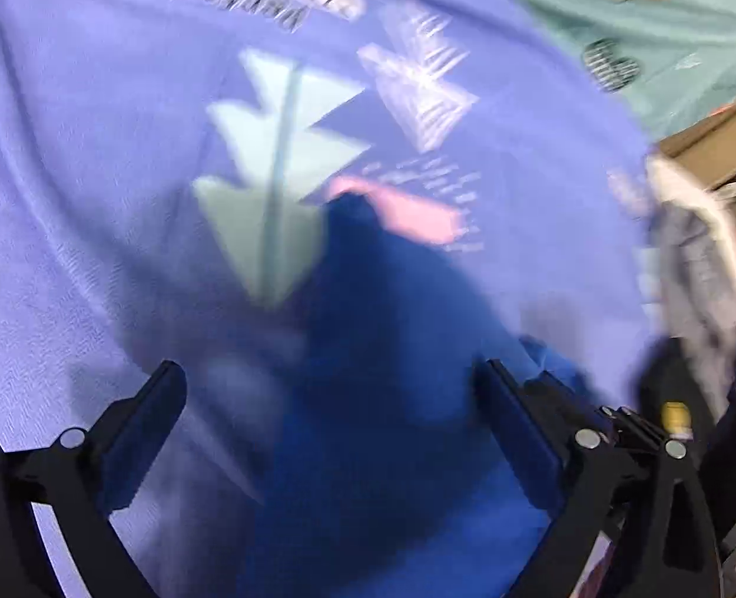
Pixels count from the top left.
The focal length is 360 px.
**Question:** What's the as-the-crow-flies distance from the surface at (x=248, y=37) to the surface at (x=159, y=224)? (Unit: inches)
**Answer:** 6 inches

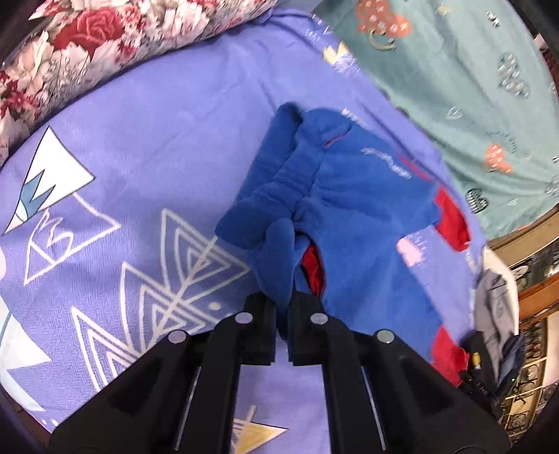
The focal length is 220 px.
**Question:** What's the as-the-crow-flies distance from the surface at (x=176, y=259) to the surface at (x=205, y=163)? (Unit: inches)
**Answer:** 4 inches

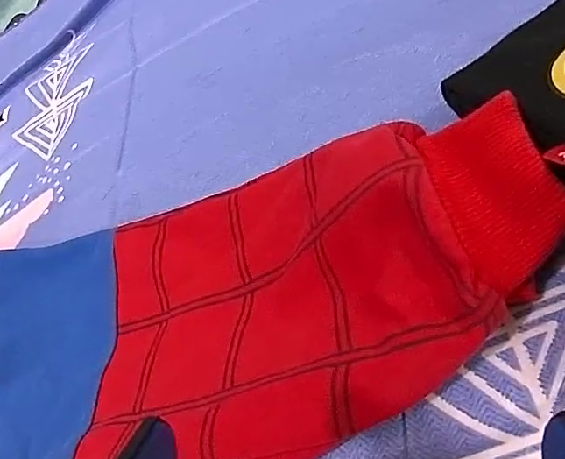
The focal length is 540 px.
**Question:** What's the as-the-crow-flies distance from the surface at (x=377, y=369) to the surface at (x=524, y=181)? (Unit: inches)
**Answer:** 3 inches

